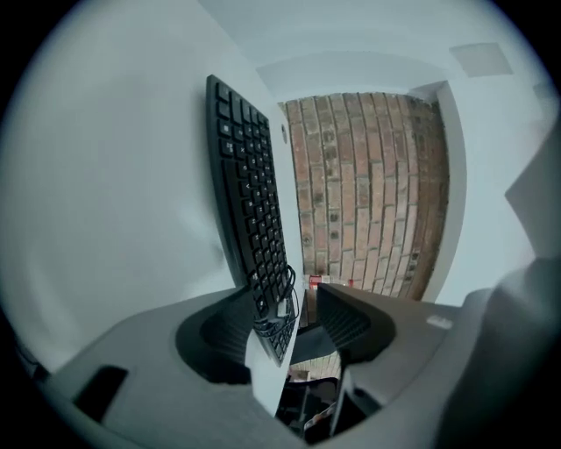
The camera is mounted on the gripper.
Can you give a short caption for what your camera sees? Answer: A gripper reaches over a pale tabletop with computer gear on it, near a wall with exposed brickwork.
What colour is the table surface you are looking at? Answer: The table surface is white.
Which has more distance from the camera: the keyboard at x=249, y=219 or point x=332, y=253? Answer: Point x=332, y=253 is more distant.
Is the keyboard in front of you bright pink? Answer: No, the keyboard is black, not bright pink.
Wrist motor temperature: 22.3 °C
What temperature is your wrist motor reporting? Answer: My wrist motor is reporting 22.3 °C.
